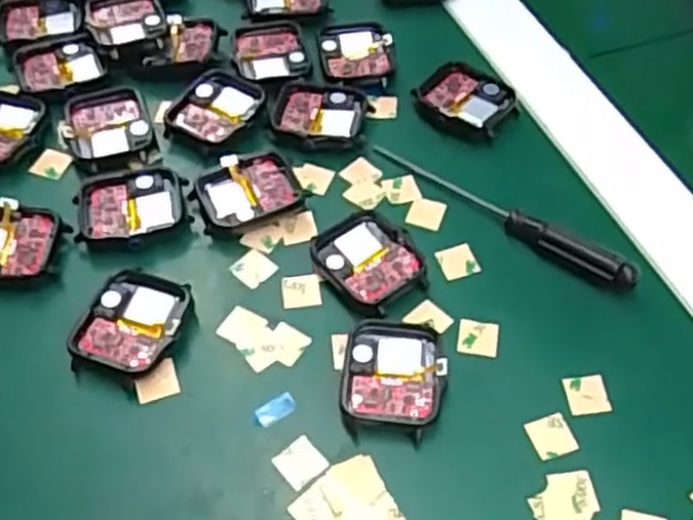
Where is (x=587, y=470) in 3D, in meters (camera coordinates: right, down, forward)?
(0.087, 0.076, 0.273)

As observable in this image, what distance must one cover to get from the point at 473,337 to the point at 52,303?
173 millimetres

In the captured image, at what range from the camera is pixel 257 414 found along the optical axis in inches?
11.35

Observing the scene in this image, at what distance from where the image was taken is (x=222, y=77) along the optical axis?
1.262ft

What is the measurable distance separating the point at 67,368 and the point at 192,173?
0.10 m

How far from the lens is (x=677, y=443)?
28.0cm

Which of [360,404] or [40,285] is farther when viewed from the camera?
[40,285]

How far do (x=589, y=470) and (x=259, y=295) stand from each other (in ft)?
0.48

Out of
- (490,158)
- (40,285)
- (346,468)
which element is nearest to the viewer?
(346,468)

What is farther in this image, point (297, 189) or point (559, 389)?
point (297, 189)

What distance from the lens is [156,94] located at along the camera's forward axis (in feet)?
1.28

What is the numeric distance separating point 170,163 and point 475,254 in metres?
0.15

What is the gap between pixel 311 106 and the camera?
376mm

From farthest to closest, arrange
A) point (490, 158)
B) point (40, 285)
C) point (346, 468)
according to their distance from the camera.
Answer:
point (490, 158)
point (40, 285)
point (346, 468)

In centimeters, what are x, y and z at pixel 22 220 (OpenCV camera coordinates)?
(-13.7, -1.7, 33.4)

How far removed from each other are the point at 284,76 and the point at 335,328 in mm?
145

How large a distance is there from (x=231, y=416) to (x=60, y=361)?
2.90 inches

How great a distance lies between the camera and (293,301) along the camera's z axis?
32.0 cm

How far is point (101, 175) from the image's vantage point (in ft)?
1.15

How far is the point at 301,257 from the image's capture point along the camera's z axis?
33.0cm

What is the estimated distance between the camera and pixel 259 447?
281 millimetres

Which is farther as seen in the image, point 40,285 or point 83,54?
point 83,54

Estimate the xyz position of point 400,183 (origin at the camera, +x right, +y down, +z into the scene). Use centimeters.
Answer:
(2.5, -3.6, 35.7)
